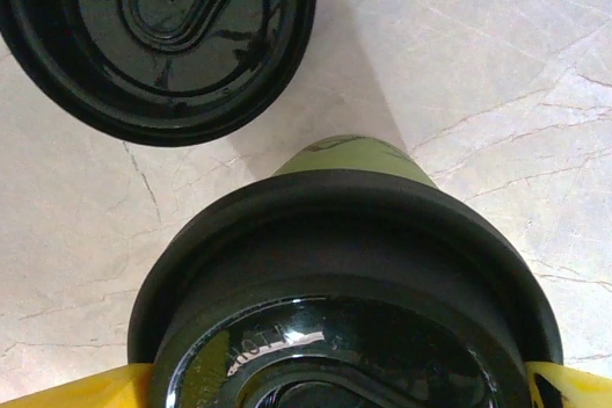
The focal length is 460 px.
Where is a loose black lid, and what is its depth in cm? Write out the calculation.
Position in the image: (151, 29)
Opposite edges: (5, 41), (308, 41)
Apparent size = 308 − 5 = 303 px
Physical size ≈ 8.6 cm
Distance from the camera = focal length × physical size ÷ apparent size = 460 × 8.6 ÷ 303 = 13.1 cm
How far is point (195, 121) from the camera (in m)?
0.140
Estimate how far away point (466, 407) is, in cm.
7.9
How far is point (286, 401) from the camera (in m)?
0.083
